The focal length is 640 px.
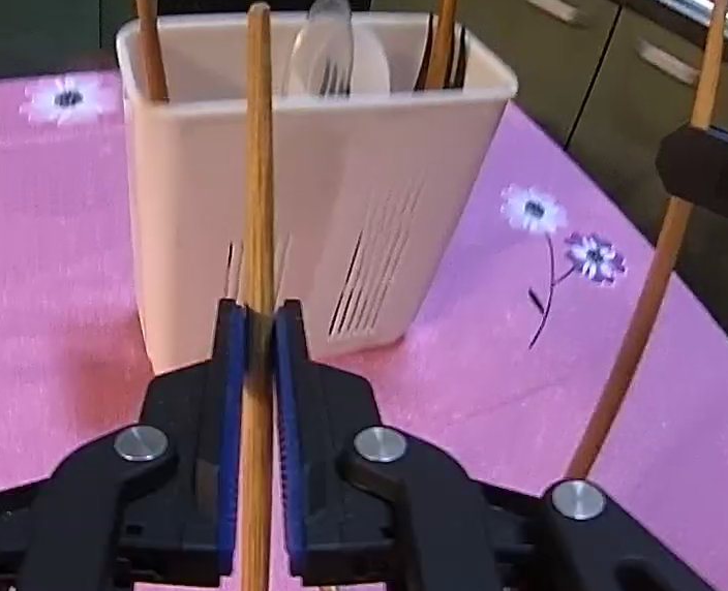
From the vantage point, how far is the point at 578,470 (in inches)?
8.25

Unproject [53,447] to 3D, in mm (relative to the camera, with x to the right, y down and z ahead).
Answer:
(-134, 74, 256)

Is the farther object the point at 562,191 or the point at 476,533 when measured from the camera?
the point at 562,191

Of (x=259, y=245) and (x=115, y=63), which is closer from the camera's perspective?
(x=259, y=245)

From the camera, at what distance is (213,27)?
0.727ft

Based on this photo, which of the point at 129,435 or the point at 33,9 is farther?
the point at 33,9

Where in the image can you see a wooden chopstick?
(259, 149)

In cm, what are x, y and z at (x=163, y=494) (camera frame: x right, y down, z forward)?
(-2.5, 2.7, 7.8)

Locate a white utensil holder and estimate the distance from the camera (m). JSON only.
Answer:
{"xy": [315, 169], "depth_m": 0.217}

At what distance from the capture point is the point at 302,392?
0.319 feet

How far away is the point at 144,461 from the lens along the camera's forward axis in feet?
0.260

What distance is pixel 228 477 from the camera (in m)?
0.083

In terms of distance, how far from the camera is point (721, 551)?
0.945 ft

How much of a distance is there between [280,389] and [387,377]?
0.752 ft

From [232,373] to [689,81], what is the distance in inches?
32.03

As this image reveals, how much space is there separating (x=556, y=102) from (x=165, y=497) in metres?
0.909

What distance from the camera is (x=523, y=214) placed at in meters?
0.442

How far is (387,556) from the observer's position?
0.075m

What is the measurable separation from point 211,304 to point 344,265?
5.8cm
